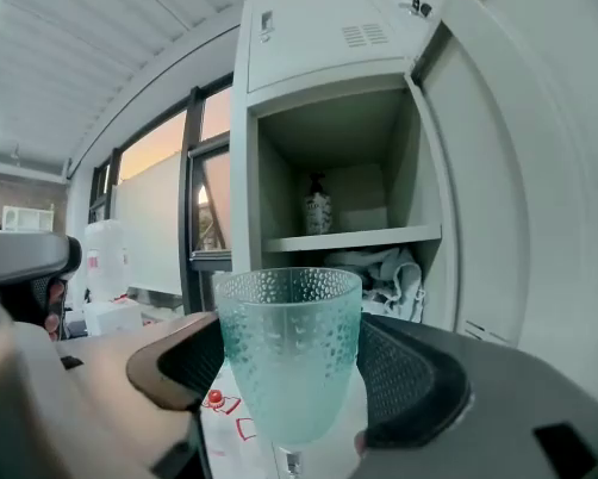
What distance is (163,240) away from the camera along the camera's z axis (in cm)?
125.6

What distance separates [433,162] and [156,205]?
5.973 feet

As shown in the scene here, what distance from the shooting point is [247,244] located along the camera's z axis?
0.767 feet

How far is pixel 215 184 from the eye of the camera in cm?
117.6

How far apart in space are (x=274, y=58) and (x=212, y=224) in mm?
1131

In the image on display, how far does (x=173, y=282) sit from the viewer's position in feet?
4.014

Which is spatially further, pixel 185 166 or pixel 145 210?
pixel 145 210

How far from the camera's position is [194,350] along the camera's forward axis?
0.061m

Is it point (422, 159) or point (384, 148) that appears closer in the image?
point (422, 159)

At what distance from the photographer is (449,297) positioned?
0.174m

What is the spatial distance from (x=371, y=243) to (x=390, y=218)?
1.075ft

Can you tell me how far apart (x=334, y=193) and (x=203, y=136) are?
132.2 cm

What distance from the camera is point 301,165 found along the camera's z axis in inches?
20.41

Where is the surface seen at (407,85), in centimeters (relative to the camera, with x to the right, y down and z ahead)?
(15.7, -21.1, 18.0)

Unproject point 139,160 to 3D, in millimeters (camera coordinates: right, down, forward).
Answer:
(-1795, -876, 1489)

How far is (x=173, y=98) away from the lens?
1.203m

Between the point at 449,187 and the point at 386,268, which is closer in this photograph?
the point at 449,187

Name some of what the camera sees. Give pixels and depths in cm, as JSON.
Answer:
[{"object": "small vase", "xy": [317, 210], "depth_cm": 44.4}, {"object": "shelf", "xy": [341, 241], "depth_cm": 25.9}]
